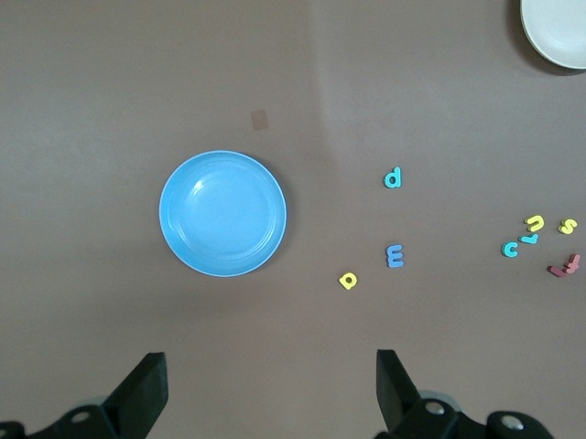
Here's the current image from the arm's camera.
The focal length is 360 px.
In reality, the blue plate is 19.8cm wide.
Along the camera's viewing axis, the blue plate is 57.2cm out.
